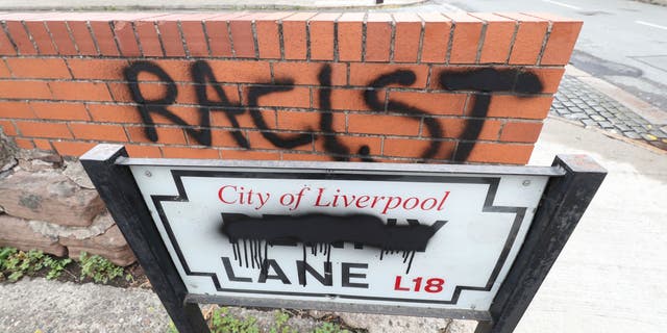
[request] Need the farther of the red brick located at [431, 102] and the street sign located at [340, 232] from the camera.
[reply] The red brick
